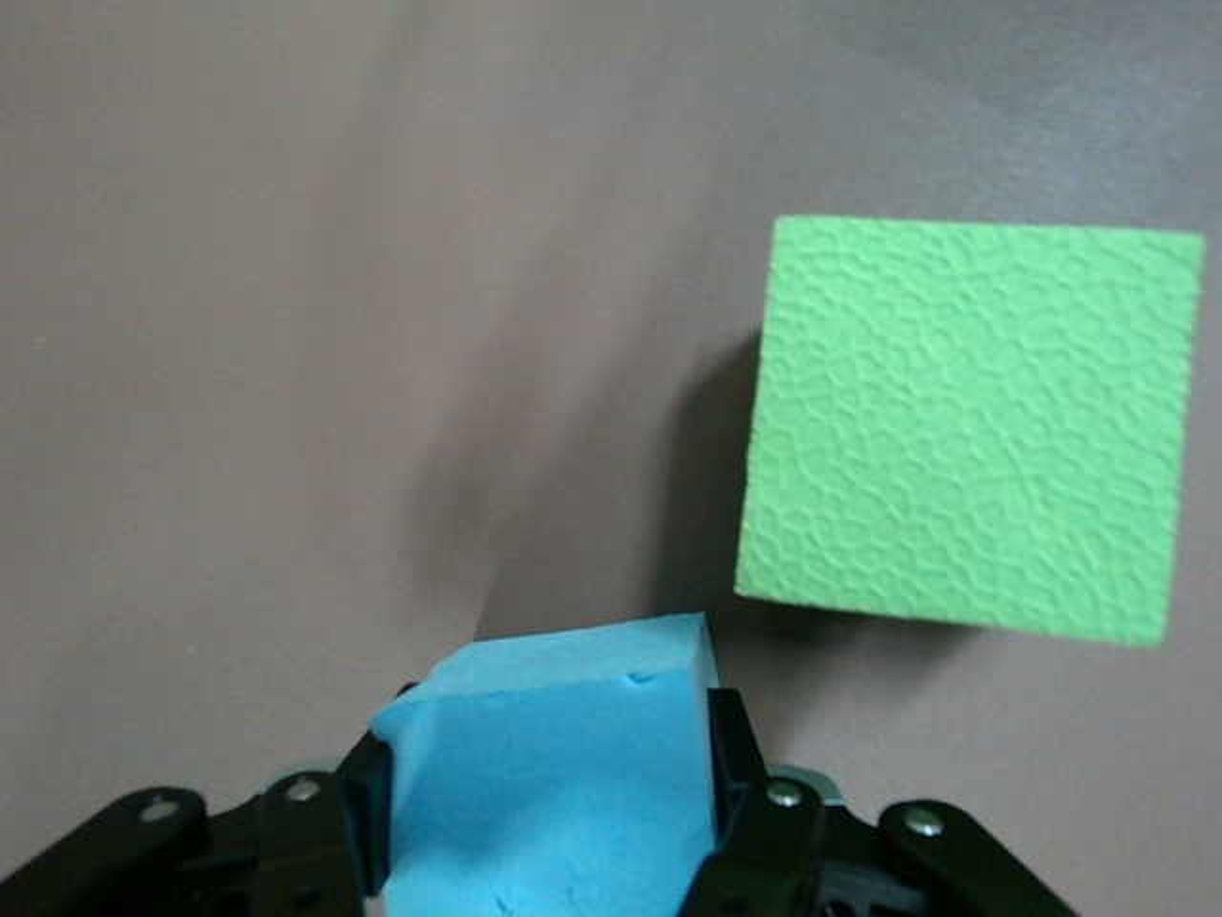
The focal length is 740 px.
Tell me how wide the green block at (974, 392) is. I need it in centimetres. Round it.

about 6 cm

For this image, determine the depth of the green block at (974, 392). I need it in centimetres. Round it.

about 11 cm

